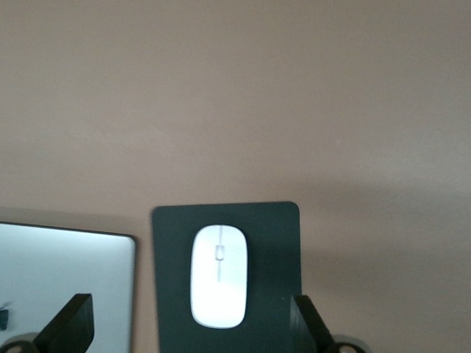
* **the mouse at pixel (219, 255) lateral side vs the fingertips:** Right
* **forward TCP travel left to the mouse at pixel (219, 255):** 18.3 centimeters
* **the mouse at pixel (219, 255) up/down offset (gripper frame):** Down by 2.6 centimeters
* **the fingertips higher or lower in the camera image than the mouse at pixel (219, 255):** Lower
